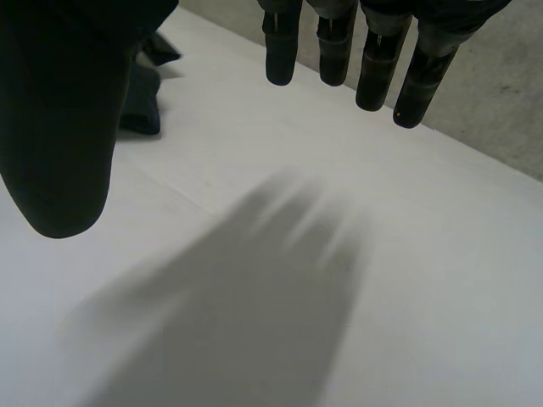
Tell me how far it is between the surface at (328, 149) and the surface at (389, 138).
around 0.137 m

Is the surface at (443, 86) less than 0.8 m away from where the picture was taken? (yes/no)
yes

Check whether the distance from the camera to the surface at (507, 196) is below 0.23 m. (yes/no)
no

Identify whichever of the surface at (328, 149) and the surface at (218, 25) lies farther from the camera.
the surface at (218, 25)

